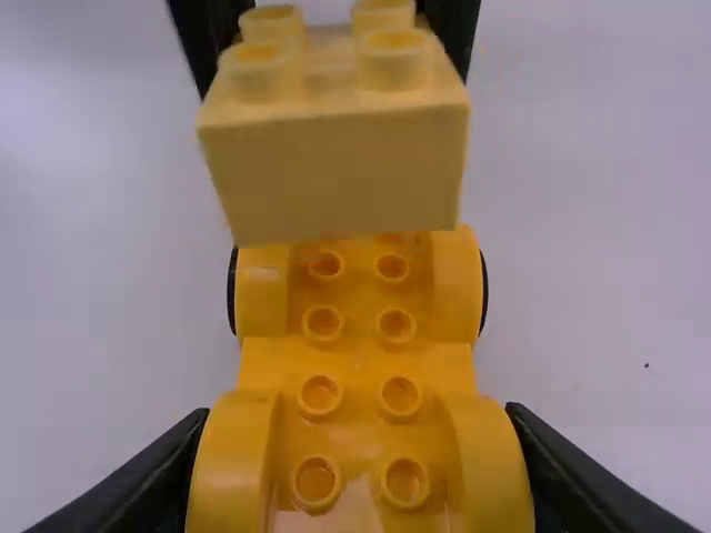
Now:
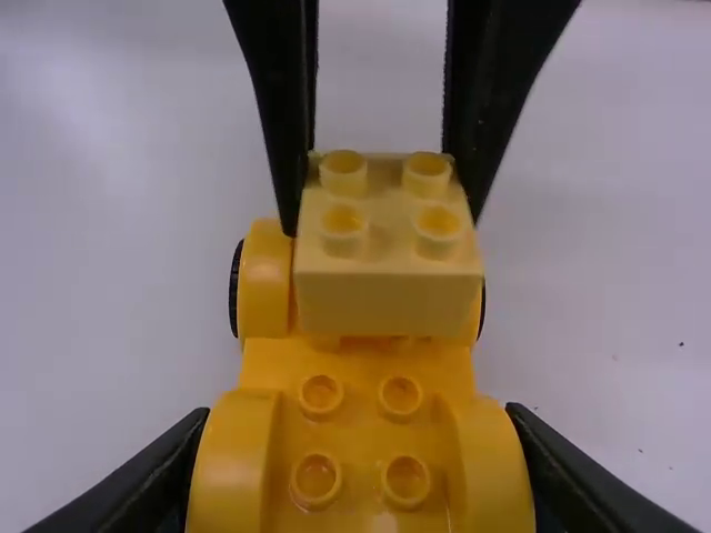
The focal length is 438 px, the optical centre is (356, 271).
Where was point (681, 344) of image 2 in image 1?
[646, 368]
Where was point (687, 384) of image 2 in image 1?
[653, 414]
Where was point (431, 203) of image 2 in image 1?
moved
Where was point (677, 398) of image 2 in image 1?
[643, 431]
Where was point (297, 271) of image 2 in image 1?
moved
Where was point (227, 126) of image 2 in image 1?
[158, 160]
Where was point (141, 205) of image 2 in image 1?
[64, 262]
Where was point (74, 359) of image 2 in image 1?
out of view
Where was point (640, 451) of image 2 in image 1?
hidden
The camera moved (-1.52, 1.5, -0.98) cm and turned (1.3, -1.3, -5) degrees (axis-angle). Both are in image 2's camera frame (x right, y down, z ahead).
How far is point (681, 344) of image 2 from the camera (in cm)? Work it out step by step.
In image 1: (646, 368)
Lens distortion: small
With the camera's turn undone = (646, 368) rotated by (-1.3, 1.3, 5) degrees = (652, 406)
Shift in y = 406 - 344 = 62 px
Pixels from centre = 406 - 271 = 135 px
Depth = (focal length * move down - pixels from centre * move ahead) / shift = (438 * 1.5 - 135 * (-0.98)) / 62 = (657 - (-132.3)) / 62 = 789.3 / 62 = 12.7 cm
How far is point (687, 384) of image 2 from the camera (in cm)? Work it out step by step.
In image 1: (653, 414)
Lens distortion: small
With the camera's turn undone = (653, 414) rotated by (-1.3, 1.3, 5) degrees = (656, 454)
Shift in y = 454 - 384 = 70 px
Pixels from centre = 454 - 271 = 183 px
Depth = (focal length * move down - pixels from centre * move ahead) / shift = (438 * 1.5 - 183 * (-0.98)) / 70 = (657 - (-179.34)) / 70 = 836.34 / 70 = 11.9 cm
